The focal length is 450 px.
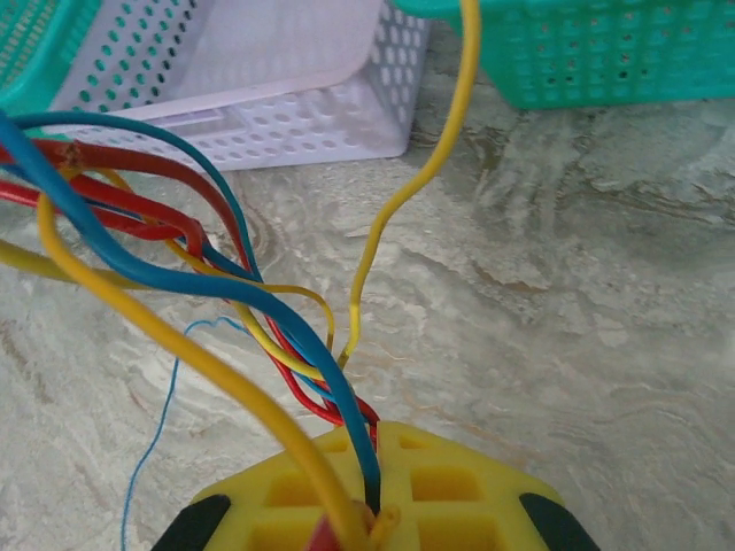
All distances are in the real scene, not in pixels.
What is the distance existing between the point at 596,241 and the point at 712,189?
0.177 ft

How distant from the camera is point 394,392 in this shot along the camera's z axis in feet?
0.744

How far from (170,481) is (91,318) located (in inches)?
6.04

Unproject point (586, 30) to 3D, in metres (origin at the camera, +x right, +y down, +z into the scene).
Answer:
(0.084, -0.095, 0.172)

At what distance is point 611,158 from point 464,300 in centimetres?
10.4

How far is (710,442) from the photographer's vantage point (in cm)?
17.1

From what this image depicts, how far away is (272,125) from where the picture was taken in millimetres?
261

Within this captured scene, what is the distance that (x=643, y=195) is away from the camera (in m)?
0.214

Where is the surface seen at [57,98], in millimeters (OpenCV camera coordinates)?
(-221, -126, 315)

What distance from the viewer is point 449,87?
286 millimetres

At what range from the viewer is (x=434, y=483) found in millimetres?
72

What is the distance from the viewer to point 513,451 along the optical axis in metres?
0.196

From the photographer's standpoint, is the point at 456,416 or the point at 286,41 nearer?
the point at 456,416

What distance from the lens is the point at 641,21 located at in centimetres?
16.3

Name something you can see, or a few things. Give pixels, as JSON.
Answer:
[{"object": "cables", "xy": [247, 304]}]

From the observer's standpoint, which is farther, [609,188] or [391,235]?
[391,235]

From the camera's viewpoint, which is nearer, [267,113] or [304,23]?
[267,113]

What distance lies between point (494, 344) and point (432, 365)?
3.2cm
